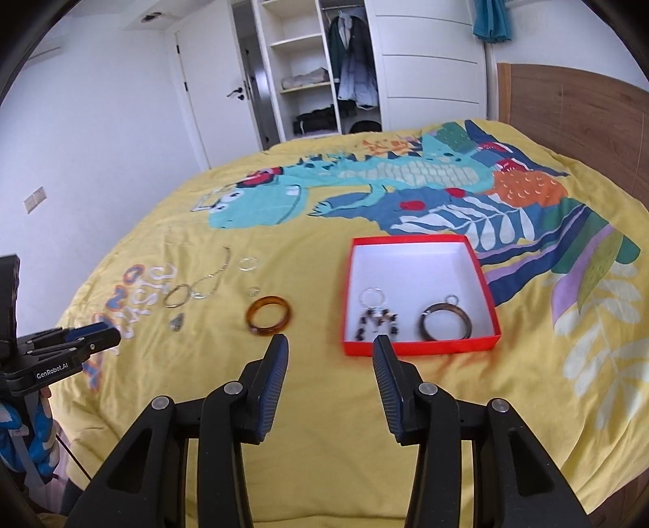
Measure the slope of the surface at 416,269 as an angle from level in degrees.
2
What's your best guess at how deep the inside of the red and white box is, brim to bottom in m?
0.028
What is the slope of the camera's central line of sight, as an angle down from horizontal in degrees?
40
